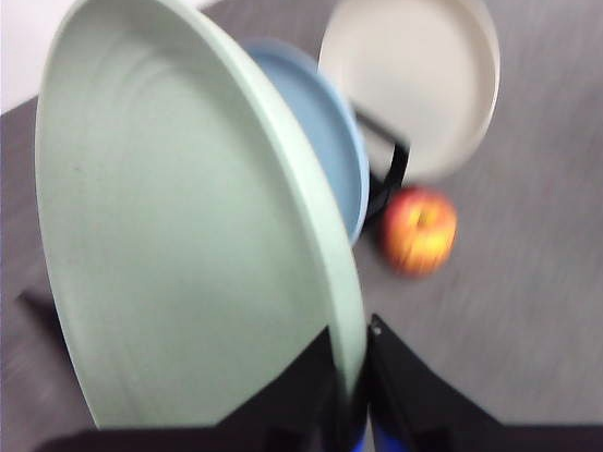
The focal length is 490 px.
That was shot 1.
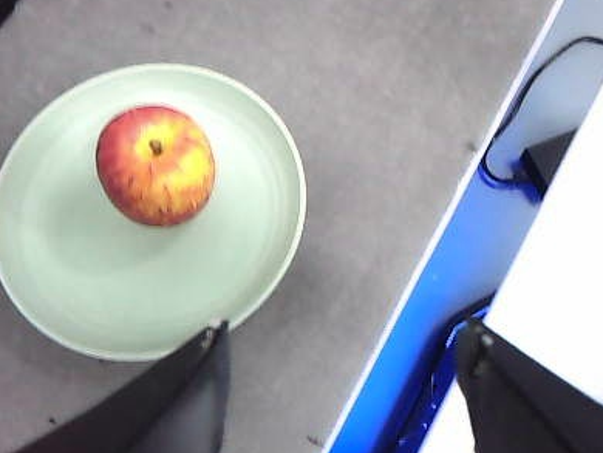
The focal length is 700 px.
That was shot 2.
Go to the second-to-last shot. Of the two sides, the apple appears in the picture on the right.
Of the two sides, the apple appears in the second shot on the left.
